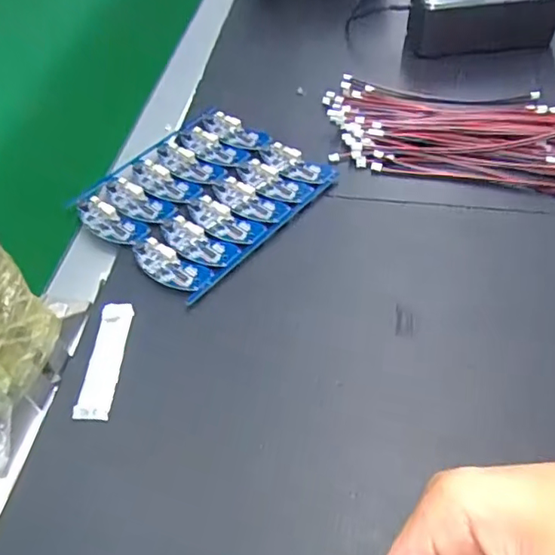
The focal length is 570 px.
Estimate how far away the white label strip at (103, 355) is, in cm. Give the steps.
Endpoints: (121, 303), (88, 420)
Actual span ≈ 7.3 cm
Span in the image = sqrt((121 - 88)^2 + (420 - 303)^2) = 122 px
Distance from the camera = focal length * actual span / span in the image = 570 * 7.3 / 122 = 34.1 cm
